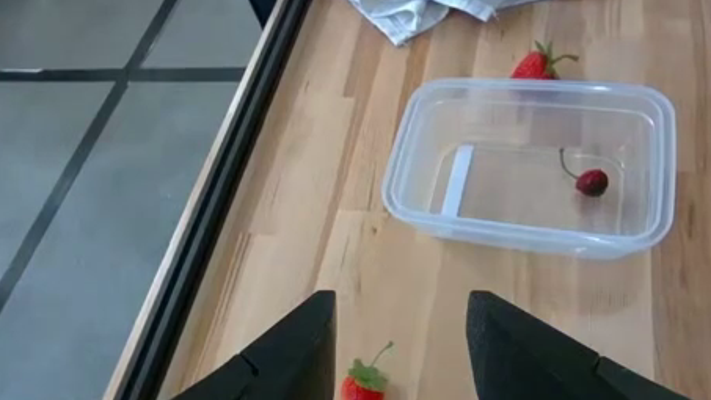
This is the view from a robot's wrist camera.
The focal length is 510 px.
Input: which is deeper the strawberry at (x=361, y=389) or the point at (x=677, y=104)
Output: The point at (x=677, y=104)
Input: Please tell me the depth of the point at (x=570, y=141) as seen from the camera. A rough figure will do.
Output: 38 cm
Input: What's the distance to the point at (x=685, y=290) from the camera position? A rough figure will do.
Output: 30 cm
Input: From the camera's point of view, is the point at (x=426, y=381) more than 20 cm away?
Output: Yes
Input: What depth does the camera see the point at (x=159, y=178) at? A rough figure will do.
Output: 173 cm
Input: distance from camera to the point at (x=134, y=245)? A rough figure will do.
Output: 159 cm
